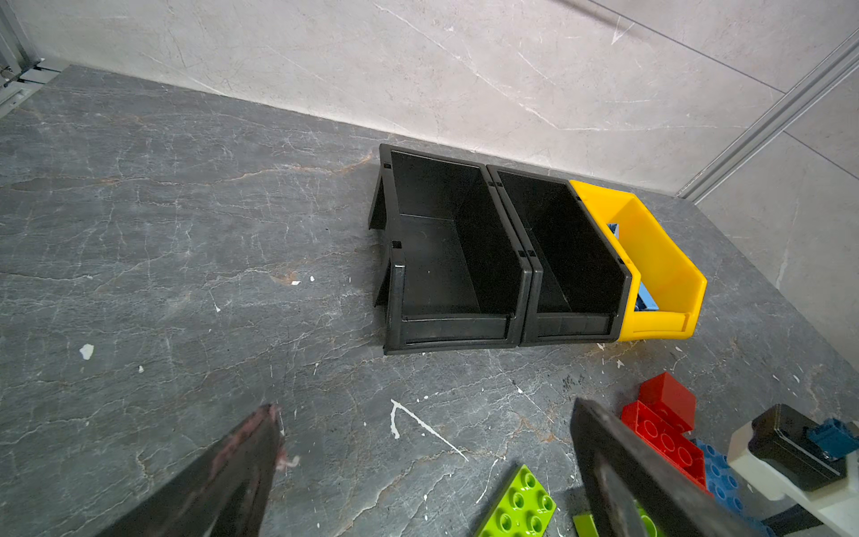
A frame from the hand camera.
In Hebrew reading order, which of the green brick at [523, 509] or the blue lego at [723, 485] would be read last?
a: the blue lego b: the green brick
b

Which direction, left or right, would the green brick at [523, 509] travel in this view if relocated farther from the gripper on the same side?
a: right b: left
a

